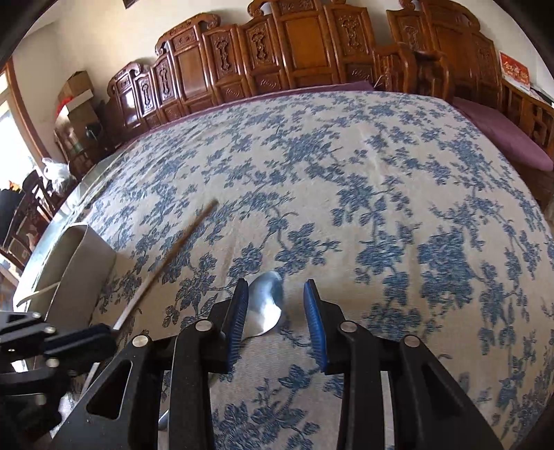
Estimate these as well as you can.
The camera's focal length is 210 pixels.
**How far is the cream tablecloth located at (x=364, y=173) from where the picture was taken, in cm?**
19.6 centimeters

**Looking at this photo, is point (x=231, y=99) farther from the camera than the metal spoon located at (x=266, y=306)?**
yes

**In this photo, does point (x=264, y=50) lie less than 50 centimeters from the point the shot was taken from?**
no

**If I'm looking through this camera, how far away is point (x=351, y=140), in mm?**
243 millimeters

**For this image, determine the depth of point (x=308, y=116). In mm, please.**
325 millimeters

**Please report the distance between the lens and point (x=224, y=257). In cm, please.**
17.0 centimeters

